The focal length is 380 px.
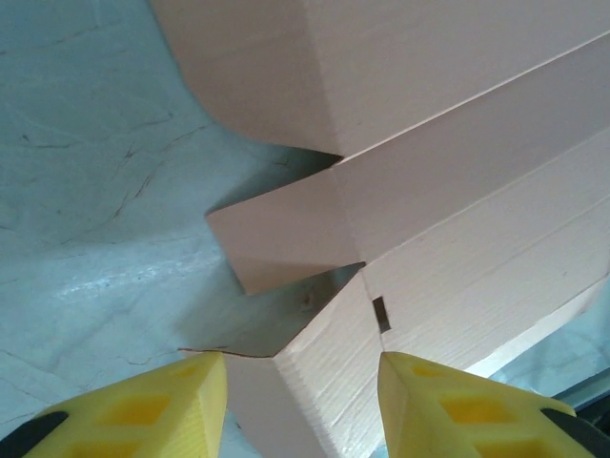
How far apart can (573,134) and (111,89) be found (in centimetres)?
20.4

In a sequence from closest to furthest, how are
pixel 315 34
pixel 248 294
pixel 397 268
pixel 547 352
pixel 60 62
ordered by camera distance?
pixel 60 62, pixel 315 34, pixel 248 294, pixel 397 268, pixel 547 352

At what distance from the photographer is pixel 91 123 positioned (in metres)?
0.102

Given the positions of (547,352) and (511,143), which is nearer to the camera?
(511,143)

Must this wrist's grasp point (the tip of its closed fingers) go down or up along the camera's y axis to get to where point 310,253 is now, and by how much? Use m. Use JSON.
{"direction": "up", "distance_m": 0.026}

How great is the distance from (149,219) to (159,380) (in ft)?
0.191

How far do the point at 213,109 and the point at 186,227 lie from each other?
3.9cm

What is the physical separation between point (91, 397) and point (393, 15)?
136 millimetres

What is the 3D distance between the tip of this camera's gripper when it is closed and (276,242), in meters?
0.057

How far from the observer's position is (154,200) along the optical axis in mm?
116

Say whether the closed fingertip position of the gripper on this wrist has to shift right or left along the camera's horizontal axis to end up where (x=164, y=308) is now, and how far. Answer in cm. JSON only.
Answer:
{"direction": "left", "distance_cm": 4.8}

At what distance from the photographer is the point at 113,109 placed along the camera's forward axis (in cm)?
10.2

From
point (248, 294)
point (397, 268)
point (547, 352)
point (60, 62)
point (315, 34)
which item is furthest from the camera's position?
point (547, 352)

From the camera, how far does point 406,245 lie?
0.166 meters

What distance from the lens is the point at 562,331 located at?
26.4 centimetres

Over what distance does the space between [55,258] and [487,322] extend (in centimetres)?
20.2

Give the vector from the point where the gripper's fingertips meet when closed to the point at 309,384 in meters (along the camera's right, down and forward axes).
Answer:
(0.003, 0.018, 0.036)

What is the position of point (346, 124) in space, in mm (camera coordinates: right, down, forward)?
(17, -37, 133)

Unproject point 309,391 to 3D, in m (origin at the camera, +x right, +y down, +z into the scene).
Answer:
(0.003, 0.056, 0.130)

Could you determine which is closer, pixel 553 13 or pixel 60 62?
pixel 60 62

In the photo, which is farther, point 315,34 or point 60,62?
point 315,34

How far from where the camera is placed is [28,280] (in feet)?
0.361

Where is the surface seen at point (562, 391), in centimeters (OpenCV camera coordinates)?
(21.9, 13.4, 30.8)

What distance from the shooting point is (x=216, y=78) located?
0.361 ft

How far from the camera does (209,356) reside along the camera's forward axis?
3.36 inches

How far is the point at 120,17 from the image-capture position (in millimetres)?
95

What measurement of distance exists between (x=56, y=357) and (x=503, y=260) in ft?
0.661
